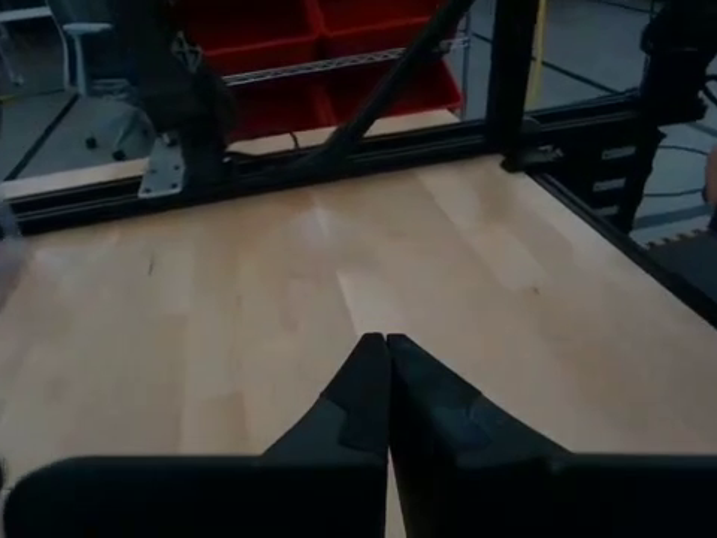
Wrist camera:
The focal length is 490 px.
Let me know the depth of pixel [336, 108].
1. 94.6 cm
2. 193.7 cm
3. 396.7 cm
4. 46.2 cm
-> 2
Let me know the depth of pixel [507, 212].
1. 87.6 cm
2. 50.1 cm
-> 2
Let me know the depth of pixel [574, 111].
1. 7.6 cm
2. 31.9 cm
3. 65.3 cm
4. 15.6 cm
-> 3
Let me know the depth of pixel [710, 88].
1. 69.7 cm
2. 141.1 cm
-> 1
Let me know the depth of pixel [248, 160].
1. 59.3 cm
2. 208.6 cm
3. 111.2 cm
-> 1
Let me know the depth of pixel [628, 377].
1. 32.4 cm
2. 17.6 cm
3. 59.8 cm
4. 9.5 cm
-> 1
